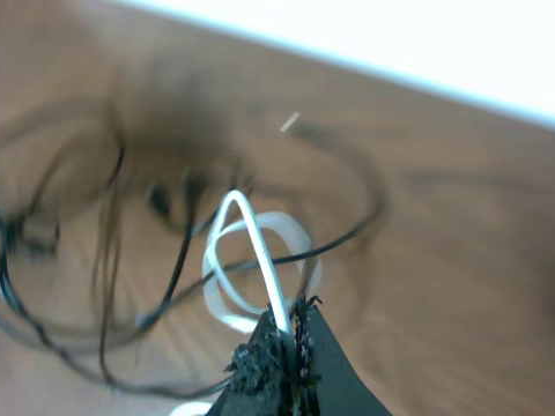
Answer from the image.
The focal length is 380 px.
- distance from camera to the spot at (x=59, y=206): 45.1 cm
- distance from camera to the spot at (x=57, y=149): 50.3 cm
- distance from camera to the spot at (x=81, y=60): 59.4 cm
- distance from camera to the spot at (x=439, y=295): 28.6 cm
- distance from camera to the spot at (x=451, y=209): 31.5 cm
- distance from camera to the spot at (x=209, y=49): 51.5 cm
